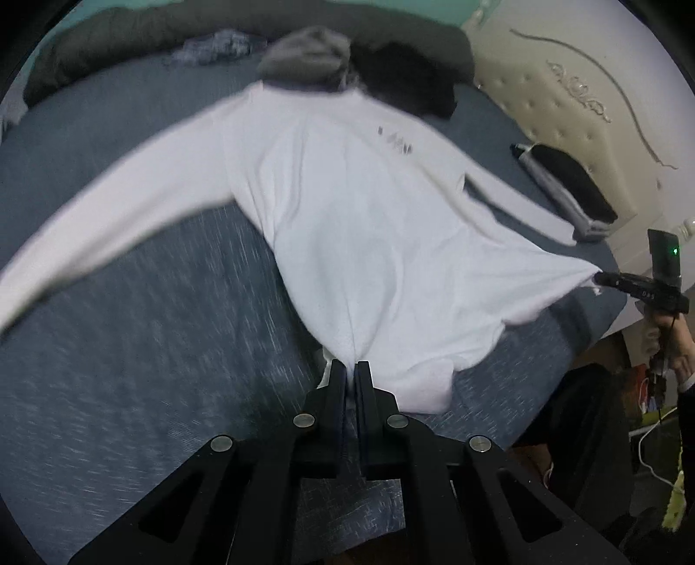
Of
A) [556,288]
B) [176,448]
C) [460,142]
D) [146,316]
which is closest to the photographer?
[176,448]

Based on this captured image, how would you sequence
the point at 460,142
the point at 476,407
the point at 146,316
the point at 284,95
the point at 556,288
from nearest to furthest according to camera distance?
the point at 146,316 → the point at 556,288 → the point at 476,407 → the point at 284,95 → the point at 460,142

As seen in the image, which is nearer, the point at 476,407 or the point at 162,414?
the point at 162,414

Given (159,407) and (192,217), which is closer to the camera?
(159,407)

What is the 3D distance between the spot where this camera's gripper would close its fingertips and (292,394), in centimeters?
9.8

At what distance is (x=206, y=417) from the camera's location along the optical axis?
0.573ft

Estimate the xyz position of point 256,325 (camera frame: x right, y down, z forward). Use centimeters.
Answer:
(-7.8, 2.6, 22.0)

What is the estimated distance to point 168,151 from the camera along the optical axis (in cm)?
24.6

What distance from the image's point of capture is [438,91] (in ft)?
1.668

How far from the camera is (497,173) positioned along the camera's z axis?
0.506 meters

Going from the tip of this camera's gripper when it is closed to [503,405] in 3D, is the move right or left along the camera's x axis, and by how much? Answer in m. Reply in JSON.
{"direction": "right", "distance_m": 0.187}

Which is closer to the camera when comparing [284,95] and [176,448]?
[176,448]

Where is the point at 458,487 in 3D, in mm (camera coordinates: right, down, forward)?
(32, 56, 58)

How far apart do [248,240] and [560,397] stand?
481 millimetres

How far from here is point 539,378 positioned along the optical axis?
0.970ft

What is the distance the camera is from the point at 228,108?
314 mm

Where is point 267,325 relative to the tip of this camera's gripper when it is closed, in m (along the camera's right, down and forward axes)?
(-0.068, -0.009, 0.092)

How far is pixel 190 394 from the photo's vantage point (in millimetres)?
177

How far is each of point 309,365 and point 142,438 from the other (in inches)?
6.40

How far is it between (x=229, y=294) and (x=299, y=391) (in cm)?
10.4

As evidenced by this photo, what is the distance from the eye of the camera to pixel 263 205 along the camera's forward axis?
0.251m

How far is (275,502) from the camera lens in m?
0.045

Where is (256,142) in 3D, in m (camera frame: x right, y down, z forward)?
(-0.119, -0.198, 0.294)

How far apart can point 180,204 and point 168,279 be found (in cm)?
8.5

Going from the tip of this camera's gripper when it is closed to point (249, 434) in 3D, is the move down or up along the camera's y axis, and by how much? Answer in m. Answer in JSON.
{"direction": "down", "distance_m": 0.076}

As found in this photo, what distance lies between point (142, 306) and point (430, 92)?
0.716 metres

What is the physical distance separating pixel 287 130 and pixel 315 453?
377 mm
